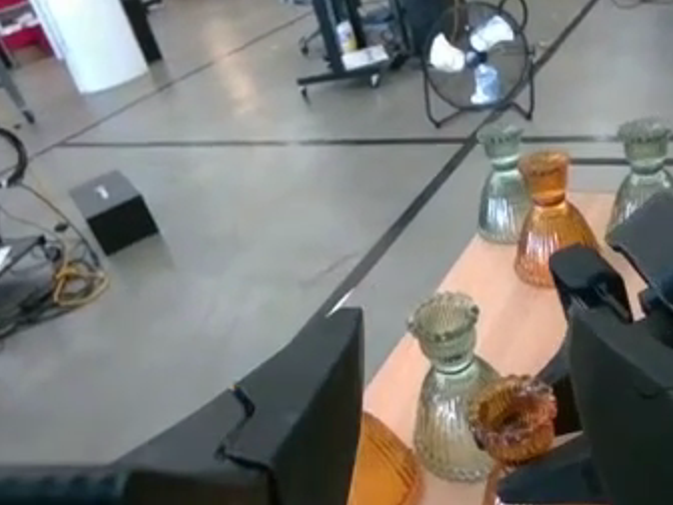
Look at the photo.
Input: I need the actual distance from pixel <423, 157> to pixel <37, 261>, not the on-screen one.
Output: Approximately 192.0cm.
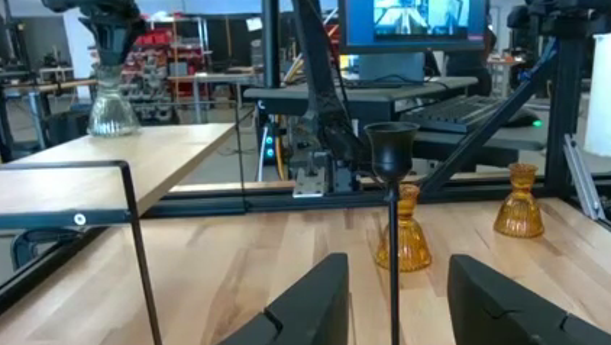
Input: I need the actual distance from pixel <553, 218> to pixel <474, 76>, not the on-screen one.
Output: Approximately 43.5cm.
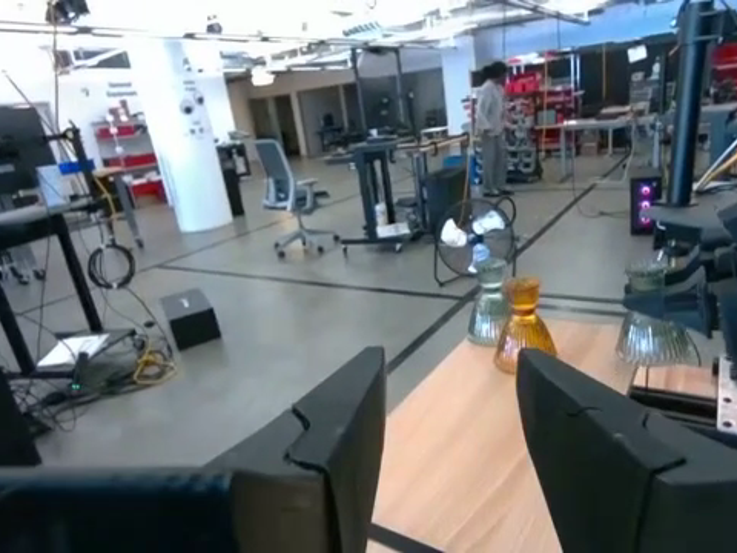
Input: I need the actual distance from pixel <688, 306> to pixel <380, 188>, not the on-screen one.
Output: Approximately 484.3cm.
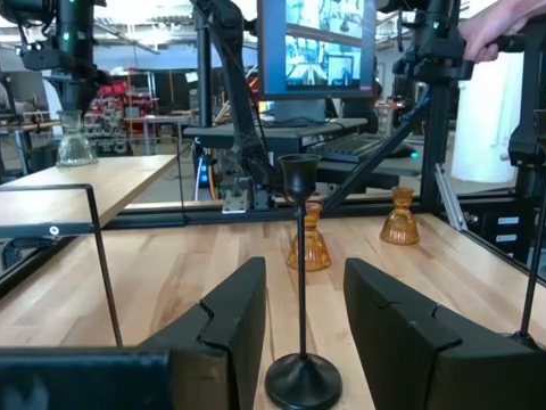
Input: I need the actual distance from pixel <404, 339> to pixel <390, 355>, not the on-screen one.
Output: Approximately 0.8cm.
